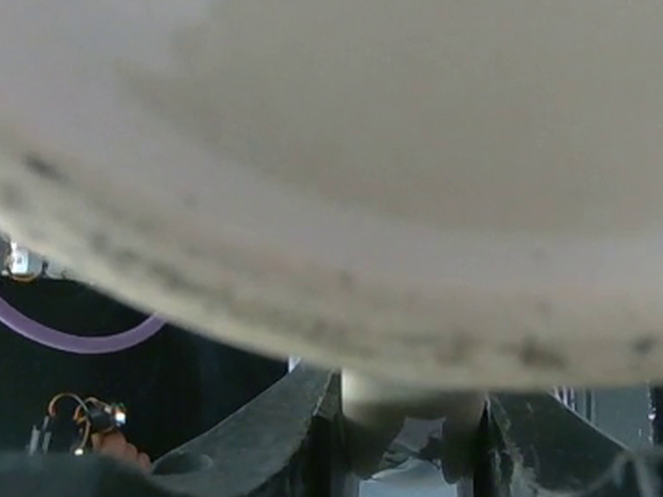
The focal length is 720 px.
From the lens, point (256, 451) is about 78 millimeters away.
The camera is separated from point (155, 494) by 36 millimeters.
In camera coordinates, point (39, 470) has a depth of 36 millimeters.
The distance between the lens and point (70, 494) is 35 millimeters.
